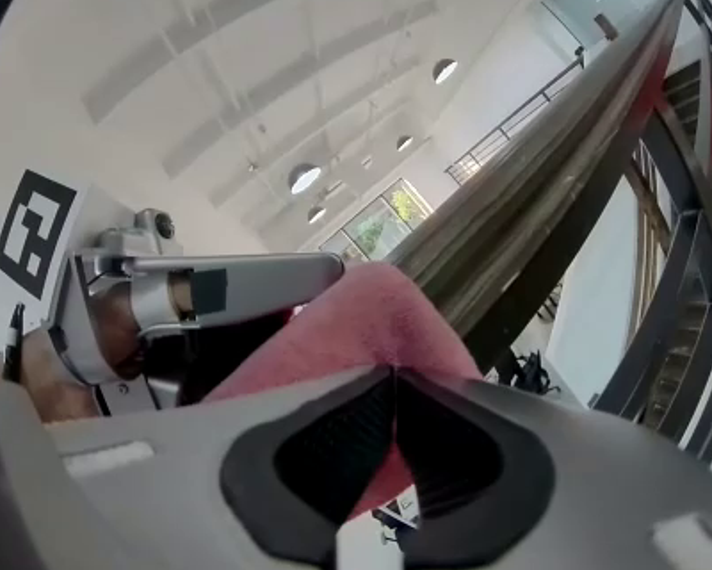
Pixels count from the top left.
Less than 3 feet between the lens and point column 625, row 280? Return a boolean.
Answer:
False
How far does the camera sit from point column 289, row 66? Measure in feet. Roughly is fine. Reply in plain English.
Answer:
I'd estimate 9 feet.
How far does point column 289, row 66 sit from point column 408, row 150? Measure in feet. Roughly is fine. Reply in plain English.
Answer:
Straight line: 12 feet.
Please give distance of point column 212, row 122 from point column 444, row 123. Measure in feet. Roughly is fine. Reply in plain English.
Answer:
Looks like 16 feet.
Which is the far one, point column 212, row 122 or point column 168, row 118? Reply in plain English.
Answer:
That would be point column 212, row 122.
